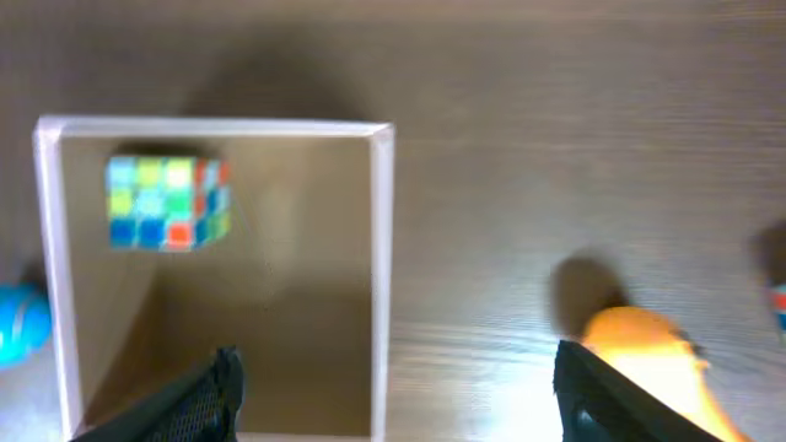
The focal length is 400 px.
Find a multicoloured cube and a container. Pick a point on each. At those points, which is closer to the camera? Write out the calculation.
Multicoloured cube: at (167, 190), depth ≈ 25.7 cm
Container: at (279, 292), depth ≈ 32.4 cm
Depths: 25.7 < 32.4
Closer to the camera: multicoloured cube
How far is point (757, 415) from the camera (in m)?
0.327
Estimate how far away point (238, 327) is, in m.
0.328
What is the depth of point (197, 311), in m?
0.327
